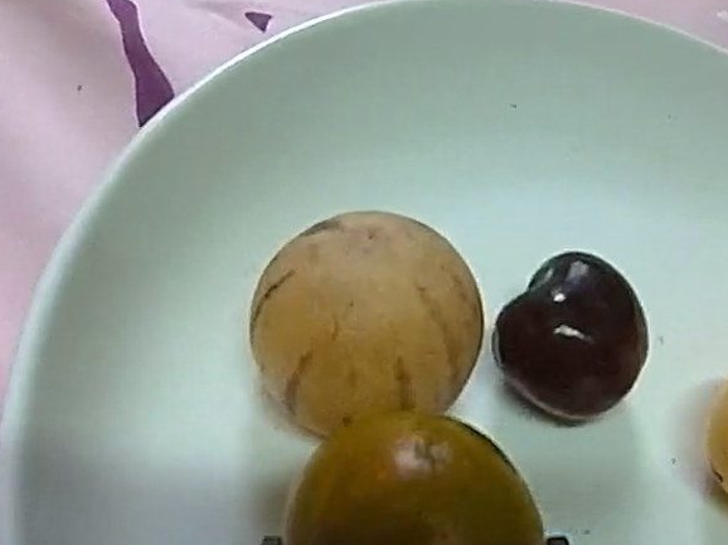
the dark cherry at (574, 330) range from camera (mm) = 144
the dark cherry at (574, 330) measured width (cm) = 2.9
